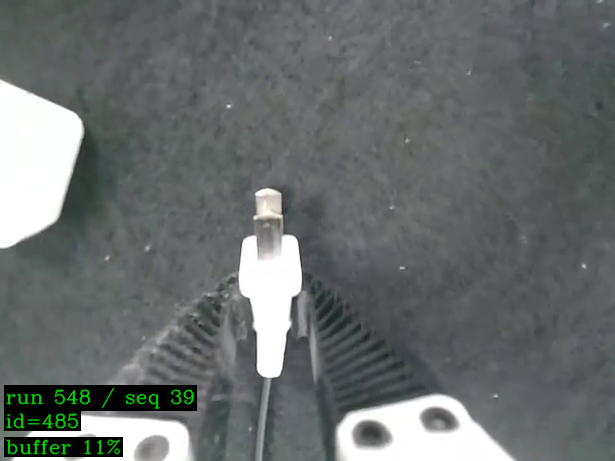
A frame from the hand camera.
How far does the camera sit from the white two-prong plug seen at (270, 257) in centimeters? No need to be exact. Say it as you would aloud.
ten centimetres
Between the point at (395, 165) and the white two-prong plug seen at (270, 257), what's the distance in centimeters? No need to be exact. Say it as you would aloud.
four centimetres
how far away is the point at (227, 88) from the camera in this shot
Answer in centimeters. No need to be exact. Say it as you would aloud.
ten centimetres
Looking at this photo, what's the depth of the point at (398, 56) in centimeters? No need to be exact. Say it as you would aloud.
ten centimetres
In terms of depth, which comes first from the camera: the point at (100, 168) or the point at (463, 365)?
the point at (100, 168)
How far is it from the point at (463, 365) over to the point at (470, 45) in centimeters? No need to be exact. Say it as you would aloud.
nine centimetres
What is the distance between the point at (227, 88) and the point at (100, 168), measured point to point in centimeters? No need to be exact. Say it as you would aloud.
four centimetres
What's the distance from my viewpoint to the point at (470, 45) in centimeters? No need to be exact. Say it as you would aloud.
ten centimetres
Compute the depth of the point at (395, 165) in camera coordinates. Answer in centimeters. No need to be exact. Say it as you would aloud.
eleven centimetres
